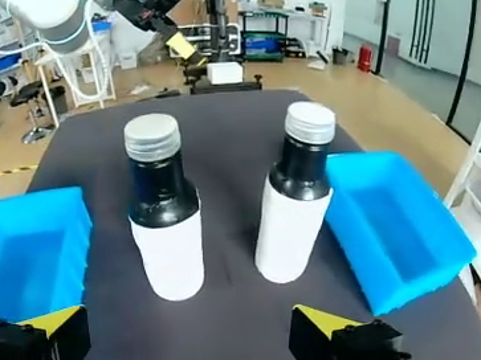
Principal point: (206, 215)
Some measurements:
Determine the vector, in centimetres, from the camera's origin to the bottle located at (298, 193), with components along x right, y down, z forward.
(8.2, -1.6, 22.7)
